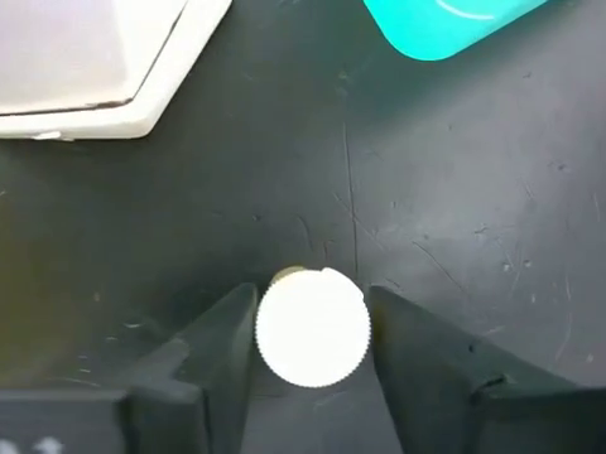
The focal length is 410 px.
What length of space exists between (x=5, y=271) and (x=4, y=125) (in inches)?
2.62

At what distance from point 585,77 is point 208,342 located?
7.80 inches

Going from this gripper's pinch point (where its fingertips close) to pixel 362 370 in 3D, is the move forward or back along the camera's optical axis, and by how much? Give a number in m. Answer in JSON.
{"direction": "forward", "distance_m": 0.060}

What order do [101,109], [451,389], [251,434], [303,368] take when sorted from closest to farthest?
[451,389] → [303,368] → [101,109] → [251,434]

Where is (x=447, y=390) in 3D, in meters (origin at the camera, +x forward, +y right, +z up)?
(0.066, 0.023, -0.026)

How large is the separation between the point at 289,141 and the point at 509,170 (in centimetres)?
9.5

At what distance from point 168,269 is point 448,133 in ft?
0.434

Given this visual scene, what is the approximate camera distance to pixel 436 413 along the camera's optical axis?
70 millimetres

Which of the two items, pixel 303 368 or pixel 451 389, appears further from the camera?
pixel 303 368

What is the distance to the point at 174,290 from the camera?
167 mm

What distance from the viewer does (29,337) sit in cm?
16.1

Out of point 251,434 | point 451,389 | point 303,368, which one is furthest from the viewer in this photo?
point 251,434

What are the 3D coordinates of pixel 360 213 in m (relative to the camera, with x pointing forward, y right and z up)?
(0.174, 0.024, 0.006)

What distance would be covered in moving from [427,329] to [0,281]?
17.2 cm

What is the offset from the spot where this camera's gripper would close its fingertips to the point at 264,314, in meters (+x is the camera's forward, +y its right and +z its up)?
(-0.001, -0.013, -0.003)

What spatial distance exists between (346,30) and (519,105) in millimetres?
81

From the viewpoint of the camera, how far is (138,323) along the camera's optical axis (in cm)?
16.5

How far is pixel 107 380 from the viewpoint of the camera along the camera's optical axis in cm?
16.3

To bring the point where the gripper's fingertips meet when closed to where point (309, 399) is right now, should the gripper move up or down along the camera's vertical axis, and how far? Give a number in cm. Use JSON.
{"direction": "down", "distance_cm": 5.1}

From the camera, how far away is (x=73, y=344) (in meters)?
0.162

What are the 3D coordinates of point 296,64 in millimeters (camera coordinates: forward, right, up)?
(177, -3, 70)

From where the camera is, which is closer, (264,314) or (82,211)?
(264,314)

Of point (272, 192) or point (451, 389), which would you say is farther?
point (272, 192)

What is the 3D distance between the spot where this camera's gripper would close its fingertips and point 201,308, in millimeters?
75

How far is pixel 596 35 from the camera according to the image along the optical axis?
18.6cm

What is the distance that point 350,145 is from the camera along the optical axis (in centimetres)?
17.6

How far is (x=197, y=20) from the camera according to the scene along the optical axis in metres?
0.141
